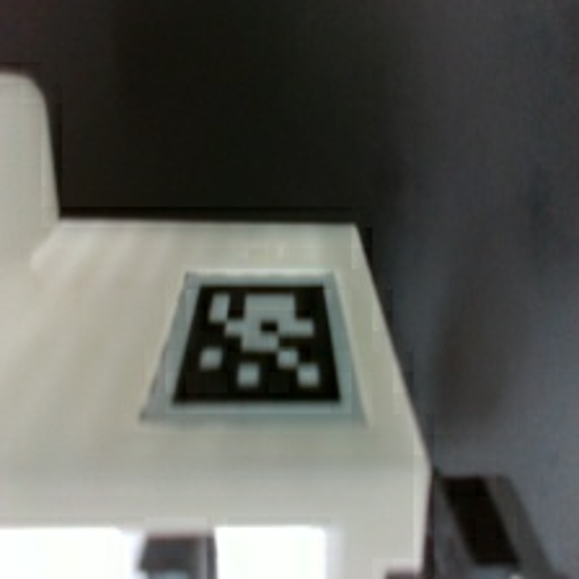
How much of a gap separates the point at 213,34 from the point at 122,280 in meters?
0.029

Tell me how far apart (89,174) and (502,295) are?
8.3cm

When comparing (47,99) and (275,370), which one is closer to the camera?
(275,370)

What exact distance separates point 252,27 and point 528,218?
0.190 ft

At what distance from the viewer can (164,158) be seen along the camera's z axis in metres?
0.077

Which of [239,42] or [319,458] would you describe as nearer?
[319,458]

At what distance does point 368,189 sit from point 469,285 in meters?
0.025

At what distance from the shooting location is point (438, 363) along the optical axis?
0.088 metres

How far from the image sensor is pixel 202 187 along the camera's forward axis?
7.8 centimetres

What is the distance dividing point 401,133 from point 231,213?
34mm

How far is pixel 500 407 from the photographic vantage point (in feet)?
0.299

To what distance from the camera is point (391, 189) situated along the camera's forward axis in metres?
0.079

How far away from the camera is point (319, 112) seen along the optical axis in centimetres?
7.5

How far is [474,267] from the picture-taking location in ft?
0.274

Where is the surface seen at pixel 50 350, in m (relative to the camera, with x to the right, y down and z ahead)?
(-0.030, 0.004, 0.050)

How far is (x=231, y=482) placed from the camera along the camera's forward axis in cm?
4.0

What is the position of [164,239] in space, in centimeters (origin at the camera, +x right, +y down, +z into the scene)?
(-2.3, -0.5, 7.2)

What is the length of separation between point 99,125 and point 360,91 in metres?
0.048

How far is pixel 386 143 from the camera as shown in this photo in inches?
3.03

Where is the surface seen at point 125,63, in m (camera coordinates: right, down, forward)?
(-0.030, -0.022, 0.073)
